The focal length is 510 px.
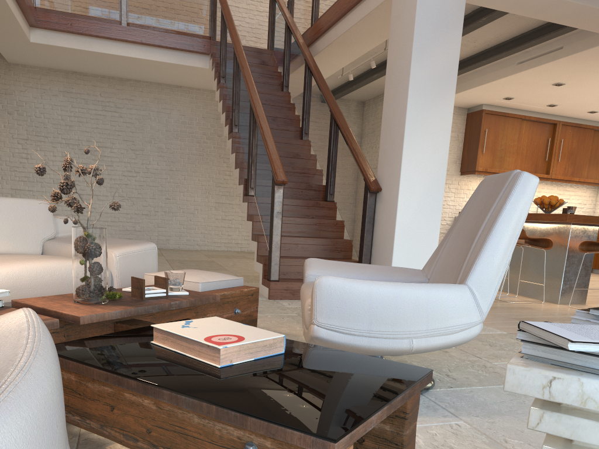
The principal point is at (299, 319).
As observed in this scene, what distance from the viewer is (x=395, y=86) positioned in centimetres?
439

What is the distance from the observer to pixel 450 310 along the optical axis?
2.03 m

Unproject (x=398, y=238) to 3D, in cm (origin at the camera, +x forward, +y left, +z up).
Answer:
(444, -86, 70)

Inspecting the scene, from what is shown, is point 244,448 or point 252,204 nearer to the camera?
point 244,448

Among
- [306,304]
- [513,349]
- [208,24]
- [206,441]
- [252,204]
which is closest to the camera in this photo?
[206,441]

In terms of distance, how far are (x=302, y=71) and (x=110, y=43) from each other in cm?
295

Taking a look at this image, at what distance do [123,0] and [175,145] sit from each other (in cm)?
241

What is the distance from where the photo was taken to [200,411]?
113 centimetres

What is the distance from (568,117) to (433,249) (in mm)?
6776

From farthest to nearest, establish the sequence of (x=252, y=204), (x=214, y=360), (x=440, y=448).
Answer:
1. (x=252, y=204)
2. (x=440, y=448)
3. (x=214, y=360)

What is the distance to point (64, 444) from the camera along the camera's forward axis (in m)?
0.80

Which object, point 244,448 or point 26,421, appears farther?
point 244,448

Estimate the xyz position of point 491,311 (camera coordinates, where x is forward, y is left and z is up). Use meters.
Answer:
(4.63, -1.74, 0.07)

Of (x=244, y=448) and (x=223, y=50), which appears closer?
(x=244, y=448)

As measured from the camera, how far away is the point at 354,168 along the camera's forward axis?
506cm

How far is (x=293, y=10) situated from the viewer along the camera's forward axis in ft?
25.7

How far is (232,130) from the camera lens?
20.1ft

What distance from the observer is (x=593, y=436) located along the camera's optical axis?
95cm

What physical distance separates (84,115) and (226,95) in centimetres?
334

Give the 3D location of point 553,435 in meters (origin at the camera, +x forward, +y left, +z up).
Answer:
(1.09, -0.54, -0.25)

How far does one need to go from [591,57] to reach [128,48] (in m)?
6.16

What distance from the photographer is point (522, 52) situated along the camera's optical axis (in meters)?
6.74

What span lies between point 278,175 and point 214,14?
4702 mm
